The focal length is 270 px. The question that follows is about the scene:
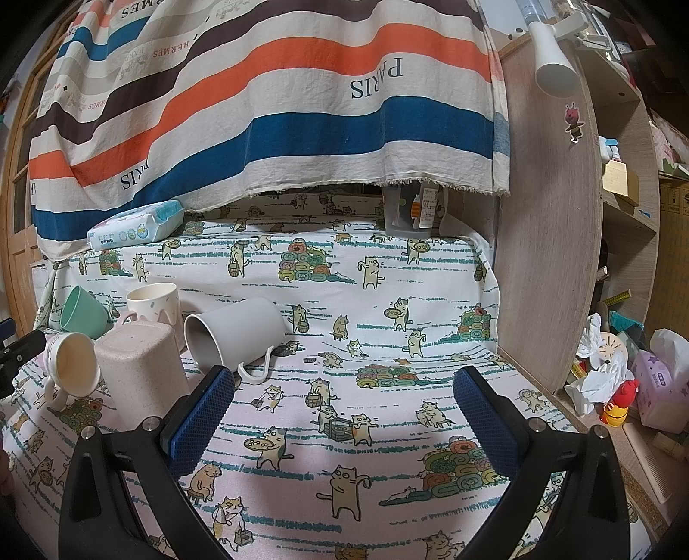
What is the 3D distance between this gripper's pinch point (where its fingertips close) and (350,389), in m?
0.170

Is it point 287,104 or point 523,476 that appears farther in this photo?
point 287,104

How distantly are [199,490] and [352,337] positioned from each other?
313mm

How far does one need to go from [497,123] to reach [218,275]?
478 millimetres

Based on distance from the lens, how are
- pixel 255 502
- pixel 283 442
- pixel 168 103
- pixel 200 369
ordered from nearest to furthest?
pixel 255 502 → pixel 283 442 → pixel 200 369 → pixel 168 103

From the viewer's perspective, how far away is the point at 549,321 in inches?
10.21

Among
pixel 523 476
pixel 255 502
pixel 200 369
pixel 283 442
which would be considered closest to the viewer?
pixel 523 476

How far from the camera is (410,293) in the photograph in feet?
1.316

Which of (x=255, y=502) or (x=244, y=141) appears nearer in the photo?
(x=255, y=502)

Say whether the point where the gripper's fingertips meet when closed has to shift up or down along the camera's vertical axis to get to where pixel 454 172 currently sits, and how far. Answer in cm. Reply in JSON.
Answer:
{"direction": "up", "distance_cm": 18.9}

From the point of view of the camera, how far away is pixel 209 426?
7.7 centimetres

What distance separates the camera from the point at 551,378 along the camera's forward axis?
243 mm

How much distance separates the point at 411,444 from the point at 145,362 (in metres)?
0.223

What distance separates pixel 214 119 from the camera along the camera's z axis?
1.086ft

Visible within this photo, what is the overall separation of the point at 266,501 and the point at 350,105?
0.481 meters

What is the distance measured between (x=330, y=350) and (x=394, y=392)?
0.123 meters

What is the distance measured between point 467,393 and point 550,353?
10.49 inches

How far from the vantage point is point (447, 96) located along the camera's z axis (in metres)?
0.263

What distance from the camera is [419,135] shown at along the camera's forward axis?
0.277m

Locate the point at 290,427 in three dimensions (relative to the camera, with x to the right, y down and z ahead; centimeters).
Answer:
(-5.0, 12.6, 21.8)

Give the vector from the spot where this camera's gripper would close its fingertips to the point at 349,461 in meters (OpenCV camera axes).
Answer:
(0.002, 0.103, 0.055)

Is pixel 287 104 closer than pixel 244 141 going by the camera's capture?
Yes

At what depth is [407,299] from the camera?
1.321ft

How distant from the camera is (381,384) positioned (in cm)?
29.1

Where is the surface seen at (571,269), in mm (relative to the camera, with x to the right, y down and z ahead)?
(263, -24, 224)

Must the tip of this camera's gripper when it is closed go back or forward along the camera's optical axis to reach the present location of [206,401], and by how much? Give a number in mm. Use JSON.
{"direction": "back", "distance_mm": 51}

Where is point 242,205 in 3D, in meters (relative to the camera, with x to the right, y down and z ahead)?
(-0.211, -0.176, 0.498)
